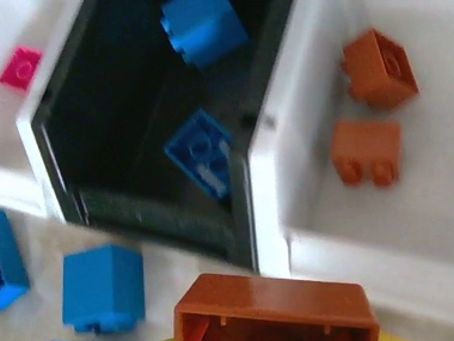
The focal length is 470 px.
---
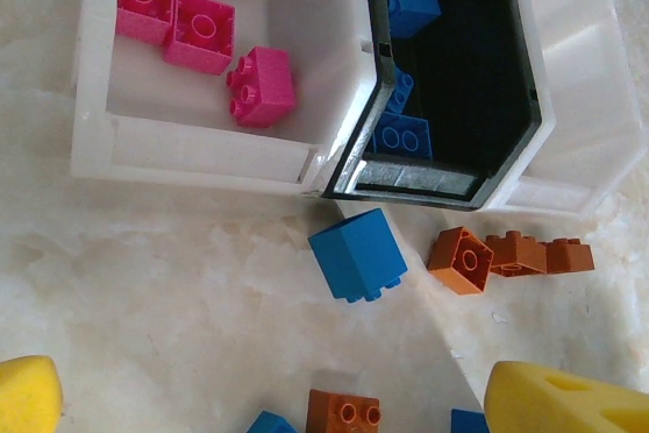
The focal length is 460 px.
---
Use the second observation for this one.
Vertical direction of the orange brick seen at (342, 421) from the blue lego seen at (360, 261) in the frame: down
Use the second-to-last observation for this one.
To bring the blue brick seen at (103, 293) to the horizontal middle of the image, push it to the right.
